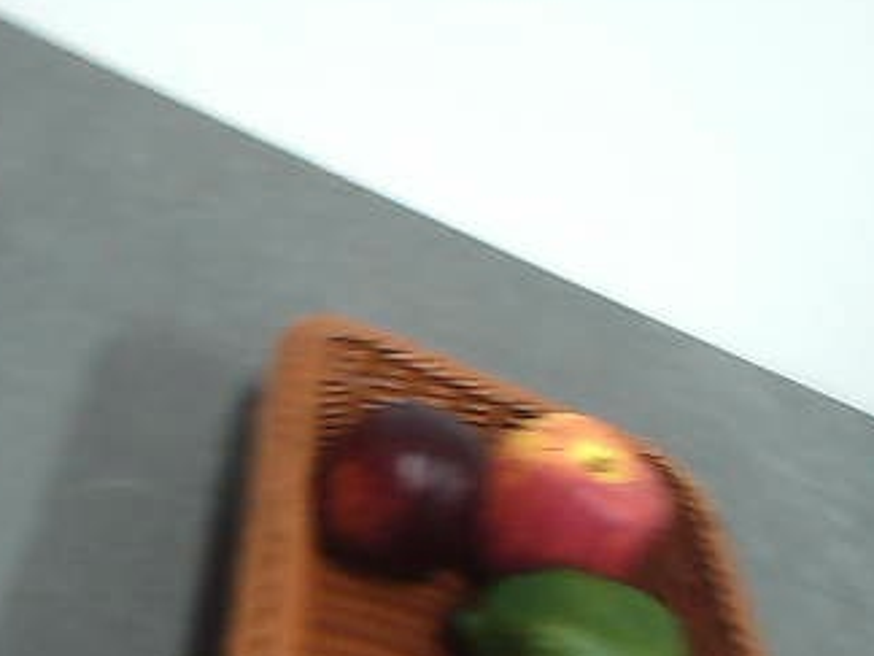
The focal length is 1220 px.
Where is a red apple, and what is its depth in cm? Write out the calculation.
Position in the image: (573, 498)
Opposite edges: (484, 494), (670, 498)
Size in pixels = sqrt((670 - 484)**2 + (498 - 494)**2) = 186 px
Physical size ~ 7.1 cm
Distance = focal length * physical size / size in pixels = 1220 * 7.1 / 186 = 46.6 cm
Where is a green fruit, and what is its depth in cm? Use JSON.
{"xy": [578, 651], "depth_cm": 40.5}
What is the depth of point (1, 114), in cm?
62.4
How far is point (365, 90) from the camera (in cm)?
73.0
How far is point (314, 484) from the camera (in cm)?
44.9
